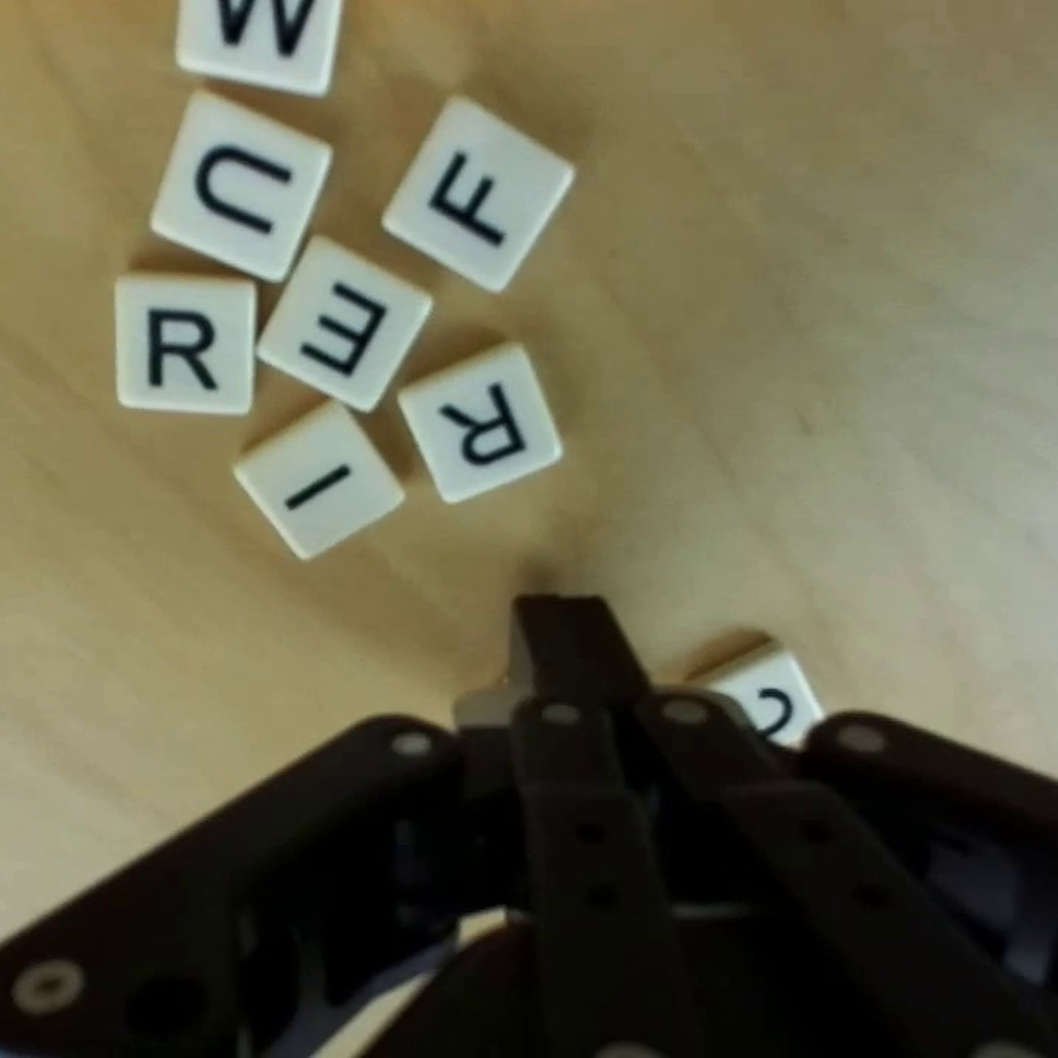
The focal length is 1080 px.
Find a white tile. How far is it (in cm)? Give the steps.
Position in the image: (487, 181)
Endpoints: (438, 261), (517, 132)
Apparent span = sqrt((517 - 438)**2 + (261 - 132)**2) = 151 px
Physical span ~ 1.8 cm
Depth = focal length * physical span / apparent span = 1080 * 1.8 / 151 = 12.9 cm
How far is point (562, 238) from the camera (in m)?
0.146
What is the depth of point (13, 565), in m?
0.165
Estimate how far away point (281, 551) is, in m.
0.166
